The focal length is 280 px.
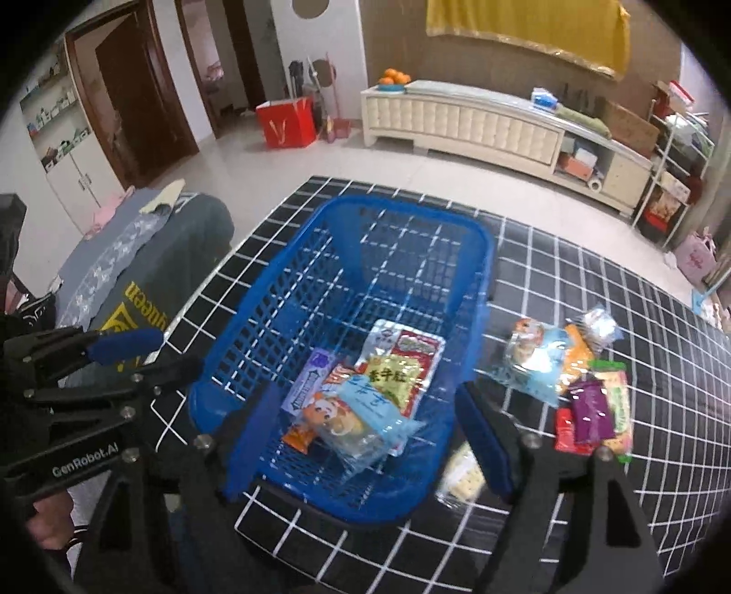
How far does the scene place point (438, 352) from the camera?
30.3 cm

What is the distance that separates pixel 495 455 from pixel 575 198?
1740 millimetres

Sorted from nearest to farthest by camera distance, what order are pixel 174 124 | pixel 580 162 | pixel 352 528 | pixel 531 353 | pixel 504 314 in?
pixel 352 528, pixel 531 353, pixel 504 314, pixel 580 162, pixel 174 124

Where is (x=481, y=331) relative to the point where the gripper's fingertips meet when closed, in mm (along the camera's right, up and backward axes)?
(77, 22, -50)

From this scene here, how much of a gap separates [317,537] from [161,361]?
0.226 metres

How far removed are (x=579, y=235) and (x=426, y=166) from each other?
2.936 feet

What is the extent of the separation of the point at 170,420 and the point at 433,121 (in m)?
1.681

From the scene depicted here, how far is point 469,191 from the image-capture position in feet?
4.010

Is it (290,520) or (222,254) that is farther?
(222,254)

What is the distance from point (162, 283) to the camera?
1.770ft

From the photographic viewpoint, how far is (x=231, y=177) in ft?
5.240

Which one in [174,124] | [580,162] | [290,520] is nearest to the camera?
[290,520]

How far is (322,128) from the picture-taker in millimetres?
1727

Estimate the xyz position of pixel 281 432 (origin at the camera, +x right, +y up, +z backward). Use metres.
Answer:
(-0.089, -0.128, -0.264)

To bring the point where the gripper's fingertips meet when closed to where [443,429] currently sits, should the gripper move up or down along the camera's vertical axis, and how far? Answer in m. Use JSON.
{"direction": "down", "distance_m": 0.032}

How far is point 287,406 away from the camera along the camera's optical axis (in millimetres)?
271

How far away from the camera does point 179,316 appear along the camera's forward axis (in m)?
0.379

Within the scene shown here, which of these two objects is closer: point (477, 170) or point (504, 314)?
point (504, 314)

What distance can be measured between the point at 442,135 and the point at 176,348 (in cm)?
160.5

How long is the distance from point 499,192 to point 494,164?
0.323 m

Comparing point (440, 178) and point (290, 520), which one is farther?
point (440, 178)

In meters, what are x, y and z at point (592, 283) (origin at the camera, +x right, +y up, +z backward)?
(0.367, 0.043, -0.343)

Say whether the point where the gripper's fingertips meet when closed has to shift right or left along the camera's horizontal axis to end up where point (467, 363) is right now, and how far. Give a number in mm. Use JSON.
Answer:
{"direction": "right", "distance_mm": 62}

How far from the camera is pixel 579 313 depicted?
31.9 cm

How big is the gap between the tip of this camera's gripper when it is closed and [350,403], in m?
0.127

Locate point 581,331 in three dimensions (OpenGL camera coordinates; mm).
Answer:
(284, -27, -289)

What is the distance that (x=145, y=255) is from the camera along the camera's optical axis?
511 millimetres
